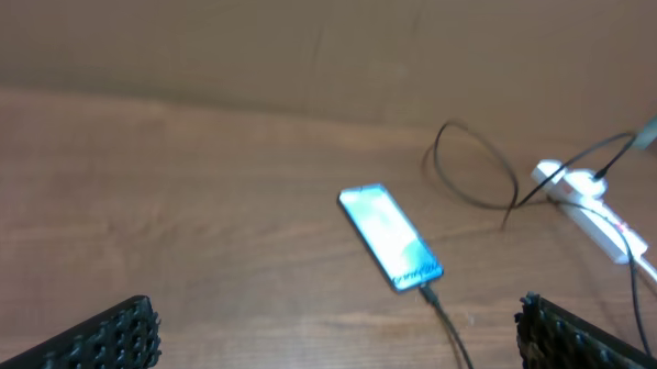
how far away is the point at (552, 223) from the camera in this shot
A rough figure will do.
The camera is 57 cm from the point at (552, 223).
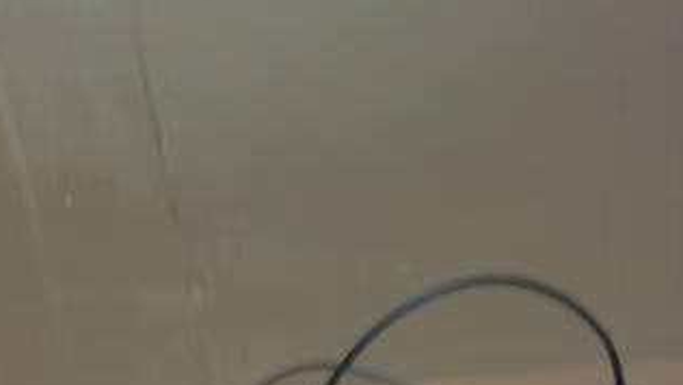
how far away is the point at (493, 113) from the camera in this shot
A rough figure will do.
The camera is 60 cm from the point at (493, 113).
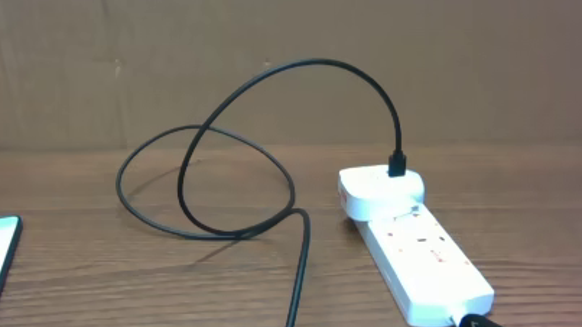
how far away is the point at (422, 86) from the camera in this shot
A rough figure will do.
The camera is 62 cm from the point at (422, 86).
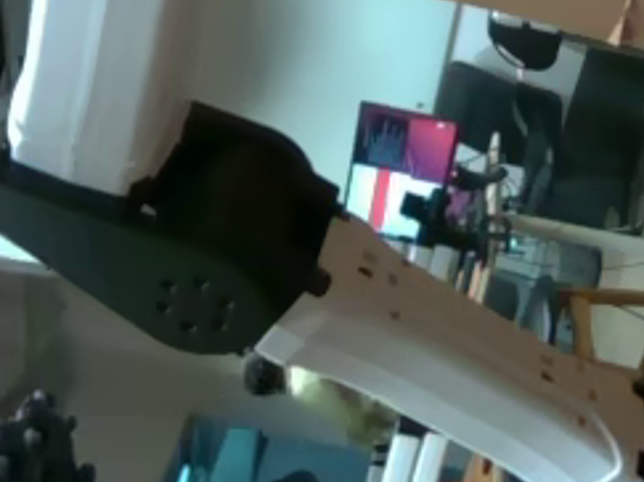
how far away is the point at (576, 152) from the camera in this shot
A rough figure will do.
The camera is 346 cm from the point at (576, 152).
